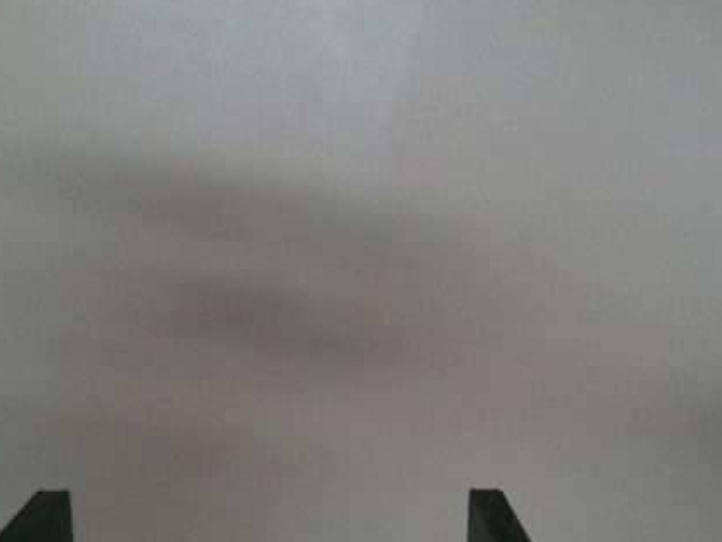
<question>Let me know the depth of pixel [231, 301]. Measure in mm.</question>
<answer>468 millimeters.</answer>
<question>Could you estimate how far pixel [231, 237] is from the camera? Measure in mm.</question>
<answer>456 millimeters.</answer>
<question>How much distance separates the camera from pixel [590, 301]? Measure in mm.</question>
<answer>501 millimeters.</answer>
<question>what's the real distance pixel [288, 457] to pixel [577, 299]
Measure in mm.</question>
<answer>242 millimeters.</answer>
